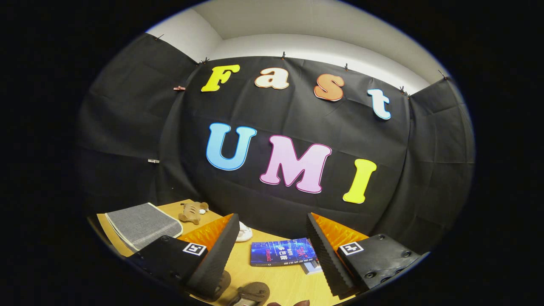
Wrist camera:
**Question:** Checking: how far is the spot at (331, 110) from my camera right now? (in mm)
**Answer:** 760 mm.

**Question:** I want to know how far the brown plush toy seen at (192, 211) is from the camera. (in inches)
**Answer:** 24 in.

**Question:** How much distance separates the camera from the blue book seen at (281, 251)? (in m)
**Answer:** 0.46 m.

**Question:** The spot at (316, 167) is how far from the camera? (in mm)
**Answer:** 761 mm.

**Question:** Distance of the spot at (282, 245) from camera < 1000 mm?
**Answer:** Yes.

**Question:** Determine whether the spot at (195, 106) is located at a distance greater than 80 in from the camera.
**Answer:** No.

